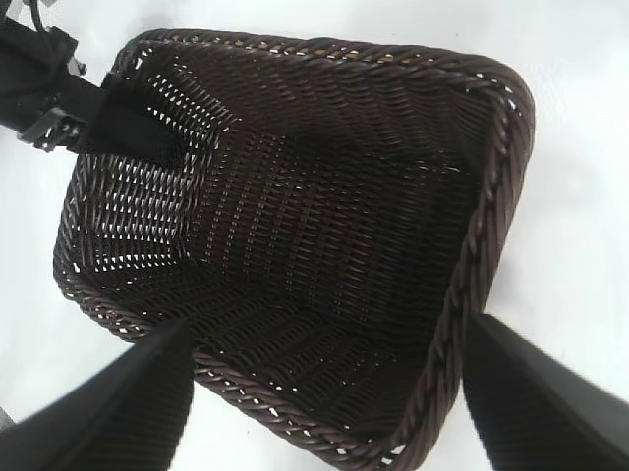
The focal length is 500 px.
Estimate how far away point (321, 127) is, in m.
0.359
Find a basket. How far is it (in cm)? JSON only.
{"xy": [324, 233], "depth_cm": 36.7}
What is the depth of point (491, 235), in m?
0.207
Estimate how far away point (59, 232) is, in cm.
36.0
